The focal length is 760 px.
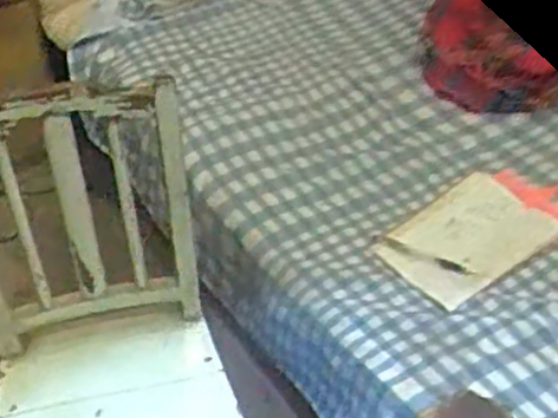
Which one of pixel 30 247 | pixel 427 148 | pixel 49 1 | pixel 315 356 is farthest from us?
pixel 49 1

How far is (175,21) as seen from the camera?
1522 mm

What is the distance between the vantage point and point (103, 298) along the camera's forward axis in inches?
41.10

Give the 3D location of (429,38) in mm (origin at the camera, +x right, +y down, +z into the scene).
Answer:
(292, -332, 1479)

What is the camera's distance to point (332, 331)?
3.506 ft

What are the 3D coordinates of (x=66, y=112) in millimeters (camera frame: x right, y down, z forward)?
(-248, -113, 876)

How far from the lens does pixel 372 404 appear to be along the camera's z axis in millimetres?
1038

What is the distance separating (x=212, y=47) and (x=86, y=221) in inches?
23.56

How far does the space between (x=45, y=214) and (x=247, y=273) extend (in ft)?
1.196

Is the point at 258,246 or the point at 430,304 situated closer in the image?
the point at 430,304

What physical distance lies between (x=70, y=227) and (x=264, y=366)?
1.621 feet

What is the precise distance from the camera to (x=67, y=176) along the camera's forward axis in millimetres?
944

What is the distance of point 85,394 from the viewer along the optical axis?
1.000 m

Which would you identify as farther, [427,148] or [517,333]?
[427,148]

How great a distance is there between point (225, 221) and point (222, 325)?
25.4 cm

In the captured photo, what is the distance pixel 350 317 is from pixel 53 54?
2.984 ft

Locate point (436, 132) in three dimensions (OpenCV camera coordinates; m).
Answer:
(0.275, -0.133, 1.327)

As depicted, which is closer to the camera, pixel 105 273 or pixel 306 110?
pixel 105 273

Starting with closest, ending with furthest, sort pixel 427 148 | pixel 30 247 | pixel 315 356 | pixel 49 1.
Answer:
1. pixel 30 247
2. pixel 315 356
3. pixel 427 148
4. pixel 49 1

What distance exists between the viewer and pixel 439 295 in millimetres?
1072

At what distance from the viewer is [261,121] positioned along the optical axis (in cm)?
134.7

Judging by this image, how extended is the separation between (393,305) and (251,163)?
0.362m

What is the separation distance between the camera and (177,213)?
3.337 ft
